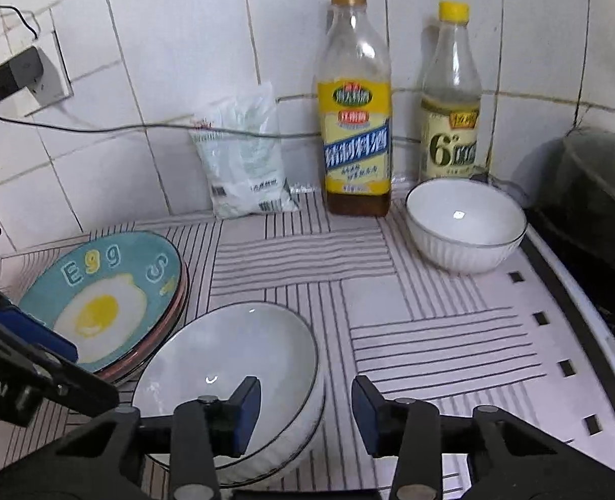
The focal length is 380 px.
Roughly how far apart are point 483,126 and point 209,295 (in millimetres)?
410

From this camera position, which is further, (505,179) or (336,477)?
(505,179)

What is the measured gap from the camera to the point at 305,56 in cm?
39.3

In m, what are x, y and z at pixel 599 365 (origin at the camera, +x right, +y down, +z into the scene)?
(0.263, 0.093, 0.253)

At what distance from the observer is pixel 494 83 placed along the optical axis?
16.47 inches

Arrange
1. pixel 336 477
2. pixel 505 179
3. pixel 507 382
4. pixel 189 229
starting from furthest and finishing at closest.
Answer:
pixel 505 179, pixel 189 229, pixel 507 382, pixel 336 477

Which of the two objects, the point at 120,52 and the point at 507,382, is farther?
the point at 120,52

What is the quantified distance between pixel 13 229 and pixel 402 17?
62.6cm

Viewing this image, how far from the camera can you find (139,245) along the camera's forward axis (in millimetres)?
372

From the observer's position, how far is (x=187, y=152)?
0.453 meters

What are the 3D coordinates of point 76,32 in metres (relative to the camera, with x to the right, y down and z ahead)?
(-0.266, -0.267, 0.329)

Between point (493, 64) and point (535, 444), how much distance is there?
47.8 centimetres

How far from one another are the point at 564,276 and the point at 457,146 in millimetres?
182

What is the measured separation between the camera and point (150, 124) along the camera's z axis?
1.385 ft

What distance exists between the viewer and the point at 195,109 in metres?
0.418

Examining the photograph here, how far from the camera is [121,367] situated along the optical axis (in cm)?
25.0

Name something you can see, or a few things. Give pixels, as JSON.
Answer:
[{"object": "stacked bowls", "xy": [229, 376]}]

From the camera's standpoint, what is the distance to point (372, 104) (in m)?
0.353
